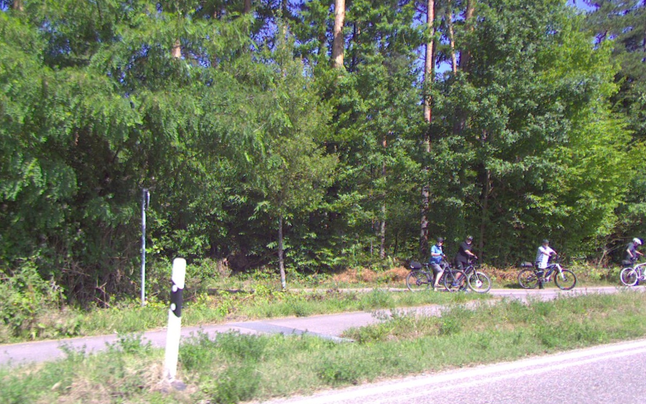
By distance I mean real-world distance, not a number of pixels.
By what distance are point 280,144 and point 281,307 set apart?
3.86 meters

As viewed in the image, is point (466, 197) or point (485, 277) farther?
point (466, 197)

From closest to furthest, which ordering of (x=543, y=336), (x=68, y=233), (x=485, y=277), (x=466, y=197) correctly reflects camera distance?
(x=543, y=336) → (x=68, y=233) → (x=485, y=277) → (x=466, y=197)

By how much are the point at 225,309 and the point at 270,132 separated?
4702 mm

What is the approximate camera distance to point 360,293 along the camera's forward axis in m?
12.8

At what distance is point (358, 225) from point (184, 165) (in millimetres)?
9579

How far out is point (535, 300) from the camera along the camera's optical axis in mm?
11297

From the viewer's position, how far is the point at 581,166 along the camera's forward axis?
22044mm

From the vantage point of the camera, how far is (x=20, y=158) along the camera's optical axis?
8.18 metres

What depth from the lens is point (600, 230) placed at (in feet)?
81.9

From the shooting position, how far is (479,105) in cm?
1919

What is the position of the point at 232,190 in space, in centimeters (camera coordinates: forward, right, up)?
(1881, -327, 39)

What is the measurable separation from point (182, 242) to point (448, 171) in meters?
10.9

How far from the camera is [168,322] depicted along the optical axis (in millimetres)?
9212

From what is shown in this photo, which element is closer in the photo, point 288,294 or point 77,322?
point 77,322

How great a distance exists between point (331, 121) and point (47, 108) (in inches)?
476

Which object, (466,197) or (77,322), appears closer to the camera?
(77,322)

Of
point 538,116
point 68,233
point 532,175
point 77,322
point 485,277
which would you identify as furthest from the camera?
point 532,175

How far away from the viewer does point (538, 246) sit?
64.4 feet

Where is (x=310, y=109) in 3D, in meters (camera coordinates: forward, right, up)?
(13.43, -0.36, 2.21)

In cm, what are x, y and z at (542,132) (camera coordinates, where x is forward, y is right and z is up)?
(1929, 739, 226)

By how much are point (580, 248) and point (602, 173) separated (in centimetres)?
319

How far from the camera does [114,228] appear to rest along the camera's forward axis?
39.4 feet
